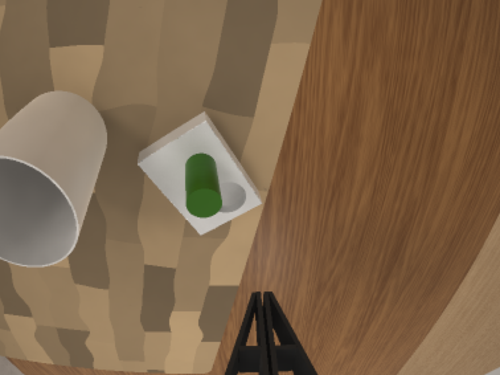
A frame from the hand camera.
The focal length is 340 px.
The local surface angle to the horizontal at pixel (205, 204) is 0°.
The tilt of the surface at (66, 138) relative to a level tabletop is 89°.
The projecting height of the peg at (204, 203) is 4.5 cm.
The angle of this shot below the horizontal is 54°.
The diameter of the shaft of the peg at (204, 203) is 2.3 cm.
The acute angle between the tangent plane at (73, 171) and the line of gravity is 0°.
